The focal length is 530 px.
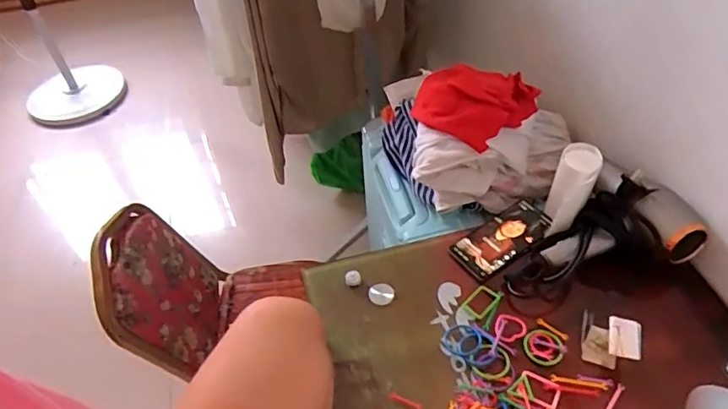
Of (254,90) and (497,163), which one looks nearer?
(497,163)

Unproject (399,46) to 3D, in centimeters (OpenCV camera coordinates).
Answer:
(8.9, -39.1, 130.1)

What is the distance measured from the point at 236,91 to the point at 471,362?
1.10 m

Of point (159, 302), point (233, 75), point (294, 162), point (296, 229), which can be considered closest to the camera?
point (159, 302)

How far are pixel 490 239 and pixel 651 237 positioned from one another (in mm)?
207

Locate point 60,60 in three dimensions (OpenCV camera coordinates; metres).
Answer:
(-1.110, -0.526, 1.928)

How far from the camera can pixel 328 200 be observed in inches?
69.35

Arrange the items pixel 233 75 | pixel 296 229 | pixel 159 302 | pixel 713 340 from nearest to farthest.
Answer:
pixel 713 340, pixel 159 302, pixel 233 75, pixel 296 229

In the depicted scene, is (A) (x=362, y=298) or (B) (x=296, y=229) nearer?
(A) (x=362, y=298)

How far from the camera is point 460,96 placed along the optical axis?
0.80 metres

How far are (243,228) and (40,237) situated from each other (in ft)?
2.29

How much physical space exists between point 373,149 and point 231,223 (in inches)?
47.90

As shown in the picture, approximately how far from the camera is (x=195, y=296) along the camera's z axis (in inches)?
41.68

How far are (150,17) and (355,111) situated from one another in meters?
1.17

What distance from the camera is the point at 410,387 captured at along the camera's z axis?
2.150 feet

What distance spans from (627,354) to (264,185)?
4.511 ft

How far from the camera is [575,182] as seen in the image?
69.4 cm

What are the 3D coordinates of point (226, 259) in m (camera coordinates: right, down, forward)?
(-0.530, 0.210, 2.038)

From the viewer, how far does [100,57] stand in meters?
2.01

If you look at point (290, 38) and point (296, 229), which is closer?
point (290, 38)

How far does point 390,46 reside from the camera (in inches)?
51.33

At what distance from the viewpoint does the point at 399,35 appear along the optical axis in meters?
1.27

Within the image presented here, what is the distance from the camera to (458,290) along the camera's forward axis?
723mm
